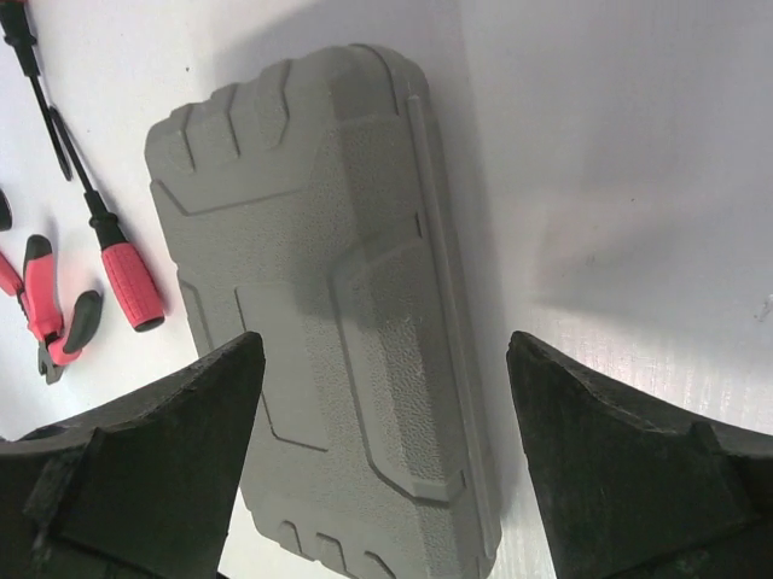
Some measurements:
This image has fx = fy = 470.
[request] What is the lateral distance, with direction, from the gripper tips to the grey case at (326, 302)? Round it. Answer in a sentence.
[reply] I'd say 2 centimetres to the left.
